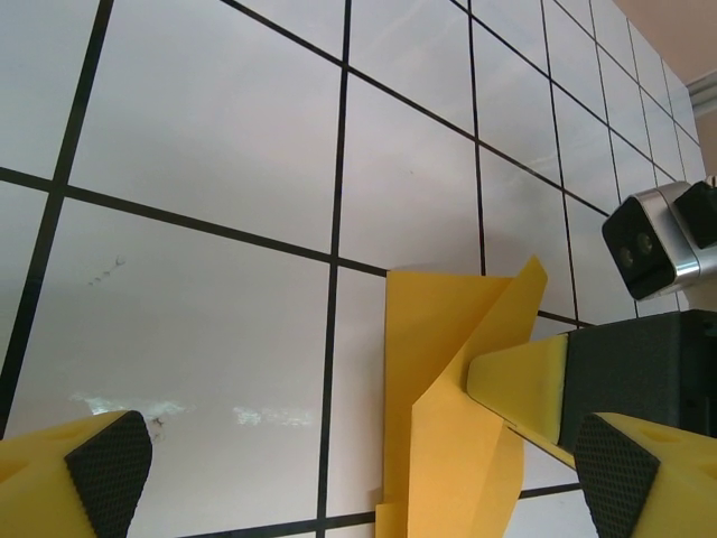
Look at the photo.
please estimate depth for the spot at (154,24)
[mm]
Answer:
161mm.
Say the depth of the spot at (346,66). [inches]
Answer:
Approximately 8.6in.
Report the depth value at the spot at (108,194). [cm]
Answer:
It's roughly 13.9cm from the lens.
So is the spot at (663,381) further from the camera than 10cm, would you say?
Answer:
yes
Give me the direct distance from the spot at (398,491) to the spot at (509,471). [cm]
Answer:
Roughly 7.9cm in a straight line.
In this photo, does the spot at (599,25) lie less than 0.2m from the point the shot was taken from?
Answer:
no
